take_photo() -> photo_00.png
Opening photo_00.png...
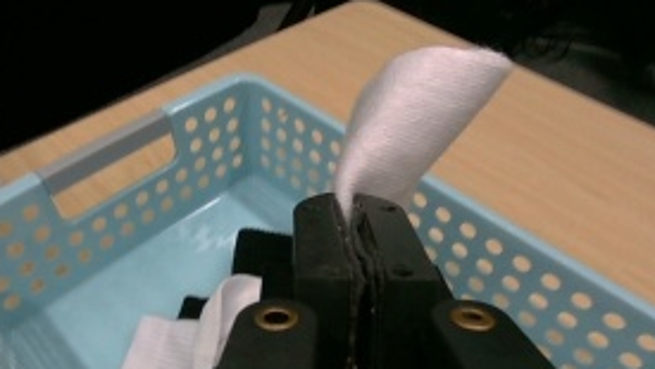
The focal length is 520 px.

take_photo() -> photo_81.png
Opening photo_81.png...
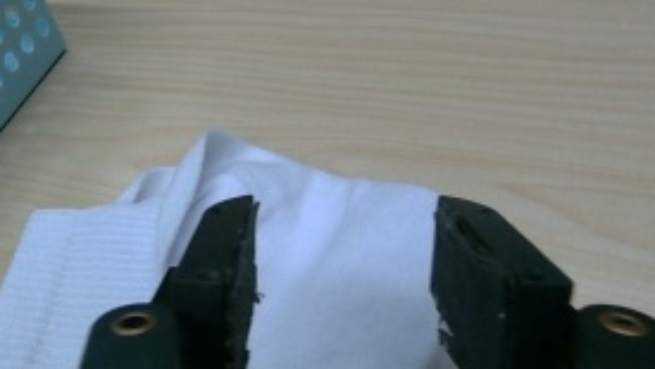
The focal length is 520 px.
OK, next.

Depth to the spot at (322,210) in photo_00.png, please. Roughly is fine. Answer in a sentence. From the lens, the spot at (322,210) in photo_00.png is about 0.11 metres away.
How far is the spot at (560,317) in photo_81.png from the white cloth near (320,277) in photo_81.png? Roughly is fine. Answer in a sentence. From the spot at (560,317) in photo_81.png to the white cloth near (320,277) in photo_81.png it is 0.12 metres.
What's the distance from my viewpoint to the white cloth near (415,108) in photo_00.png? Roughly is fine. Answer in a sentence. From the lens, the white cloth near (415,108) in photo_00.png is about 0.10 metres away.
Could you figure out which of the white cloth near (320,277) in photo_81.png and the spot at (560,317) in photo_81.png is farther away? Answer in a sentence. Of the pair the white cloth near (320,277) in photo_81.png and the spot at (560,317) in photo_81.png, the one farther out is the white cloth near (320,277) in photo_81.png.
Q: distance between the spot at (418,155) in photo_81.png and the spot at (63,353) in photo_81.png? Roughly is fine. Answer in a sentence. The distance of the spot at (418,155) in photo_81.png from the spot at (63,353) in photo_81.png is about 0.16 metres.
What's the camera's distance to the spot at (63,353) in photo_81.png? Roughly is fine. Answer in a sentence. The camera is separated from the spot at (63,353) in photo_81.png by 0.17 metres.
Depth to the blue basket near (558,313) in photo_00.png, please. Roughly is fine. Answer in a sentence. The photo places the blue basket near (558,313) in photo_00.png at a depth of 0.25 metres.
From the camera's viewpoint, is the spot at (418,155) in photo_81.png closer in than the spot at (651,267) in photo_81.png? no
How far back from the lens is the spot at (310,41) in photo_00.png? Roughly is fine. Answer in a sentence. Relative to the camera, the spot at (310,41) in photo_00.png sits at a depth of 0.53 metres.
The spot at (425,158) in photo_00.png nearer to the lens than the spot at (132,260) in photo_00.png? yes
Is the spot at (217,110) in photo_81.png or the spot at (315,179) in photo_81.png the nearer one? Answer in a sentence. Looking at the spot at (217,110) in photo_81.png and the spot at (315,179) in photo_81.png, the camera sits closer to the spot at (315,179) in photo_81.png.
